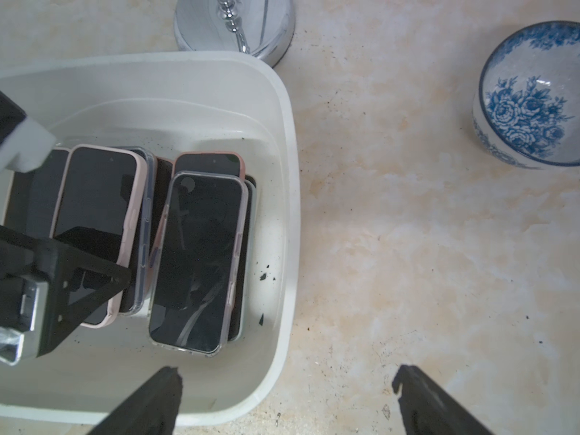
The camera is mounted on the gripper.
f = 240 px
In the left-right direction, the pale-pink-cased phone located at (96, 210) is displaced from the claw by 0.18 meters left.
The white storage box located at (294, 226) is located 0.10 meters from the end effector's fingertips.
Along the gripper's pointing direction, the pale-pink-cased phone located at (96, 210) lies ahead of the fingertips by 0.14 meters.
